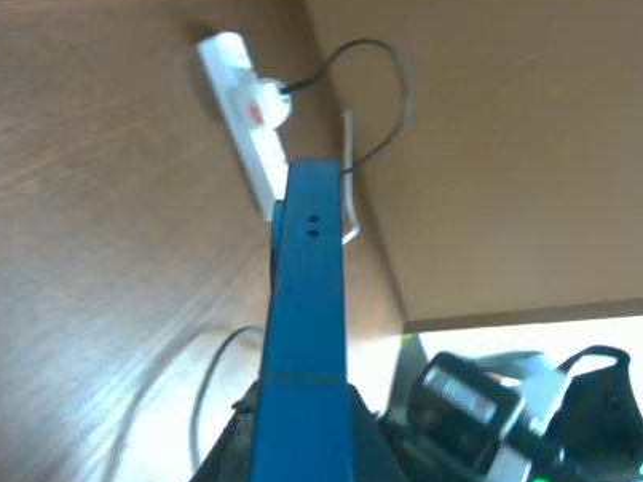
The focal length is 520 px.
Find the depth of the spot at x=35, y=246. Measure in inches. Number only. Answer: 12.3
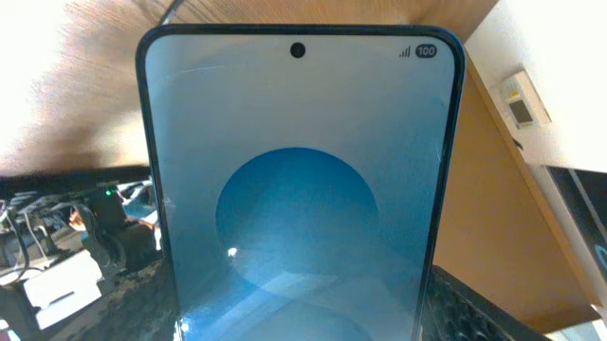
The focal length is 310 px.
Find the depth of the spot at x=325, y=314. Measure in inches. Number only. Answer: 3.5
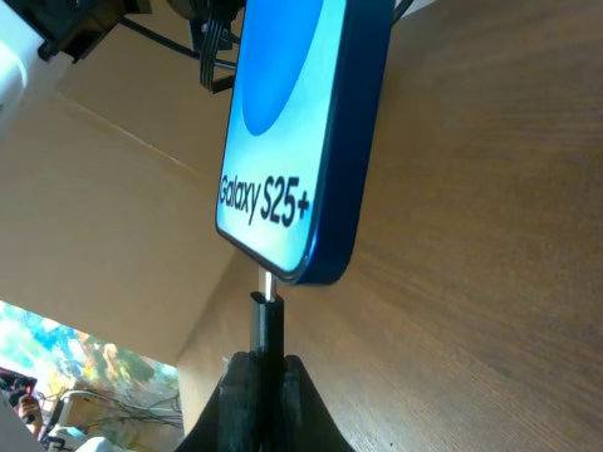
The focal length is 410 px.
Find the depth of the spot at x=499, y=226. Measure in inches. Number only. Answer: 13.5
